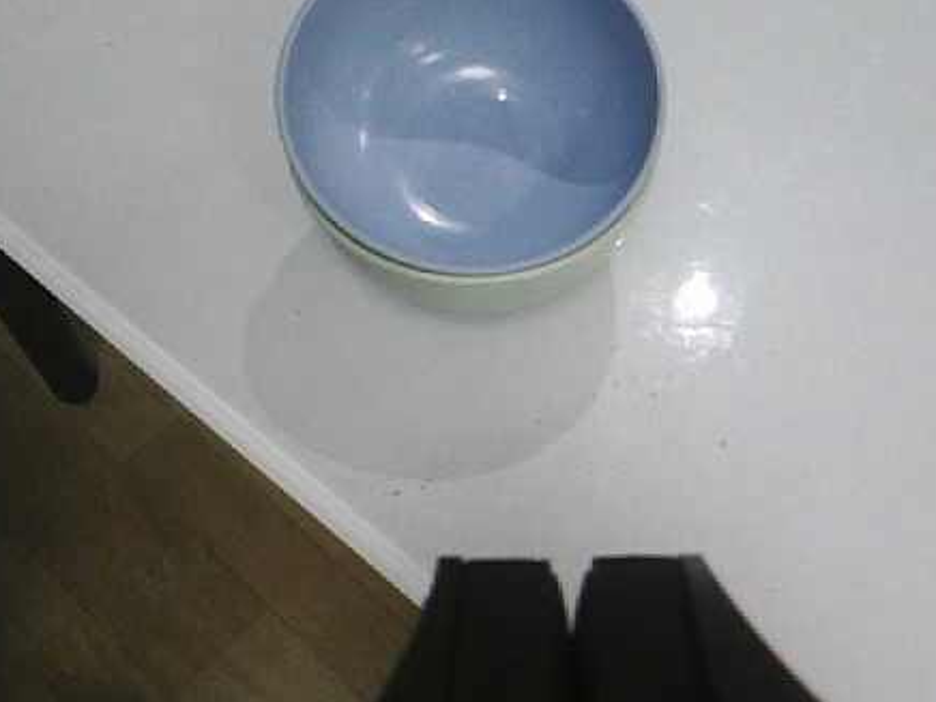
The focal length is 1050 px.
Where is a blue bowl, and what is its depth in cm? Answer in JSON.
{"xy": [469, 97], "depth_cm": 42.6}
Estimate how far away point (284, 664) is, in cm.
108.6
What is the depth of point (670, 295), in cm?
41.8
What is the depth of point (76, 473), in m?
1.182
